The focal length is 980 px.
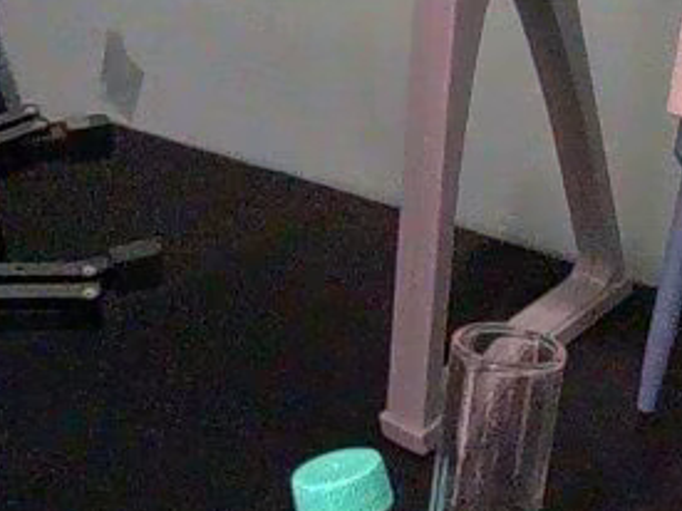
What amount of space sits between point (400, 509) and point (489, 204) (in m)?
0.240

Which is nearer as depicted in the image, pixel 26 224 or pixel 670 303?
pixel 670 303

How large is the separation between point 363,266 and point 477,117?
4.25 inches

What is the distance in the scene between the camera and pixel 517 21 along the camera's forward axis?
0.511 meters

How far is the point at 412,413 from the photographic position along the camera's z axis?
411 mm

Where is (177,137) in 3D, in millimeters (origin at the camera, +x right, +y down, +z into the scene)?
(-129, -94, 799)

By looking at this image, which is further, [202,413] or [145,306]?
[145,306]

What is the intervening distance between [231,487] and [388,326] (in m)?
0.132

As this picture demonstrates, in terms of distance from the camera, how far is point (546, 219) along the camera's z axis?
553 mm

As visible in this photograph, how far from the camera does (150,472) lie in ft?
1.392

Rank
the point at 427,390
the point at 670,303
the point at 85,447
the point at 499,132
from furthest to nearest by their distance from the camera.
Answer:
the point at 499,132 → the point at 85,447 → the point at 427,390 → the point at 670,303

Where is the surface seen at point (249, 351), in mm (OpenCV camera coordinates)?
(-45, 48, 502)

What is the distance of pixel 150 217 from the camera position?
2.185 feet

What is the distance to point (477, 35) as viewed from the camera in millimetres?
364

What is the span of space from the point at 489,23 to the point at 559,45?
123mm

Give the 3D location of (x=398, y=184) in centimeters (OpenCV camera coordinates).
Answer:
(3.8, -4.5, 62.8)

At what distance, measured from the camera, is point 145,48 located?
2.570 ft

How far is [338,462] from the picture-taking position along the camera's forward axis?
0.222 metres

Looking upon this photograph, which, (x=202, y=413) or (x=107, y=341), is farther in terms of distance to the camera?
(x=107, y=341)

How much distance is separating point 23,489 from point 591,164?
289 millimetres

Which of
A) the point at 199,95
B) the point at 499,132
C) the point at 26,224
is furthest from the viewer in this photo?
the point at 199,95

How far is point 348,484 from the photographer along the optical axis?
0.212m

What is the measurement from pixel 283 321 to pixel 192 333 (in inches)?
1.90
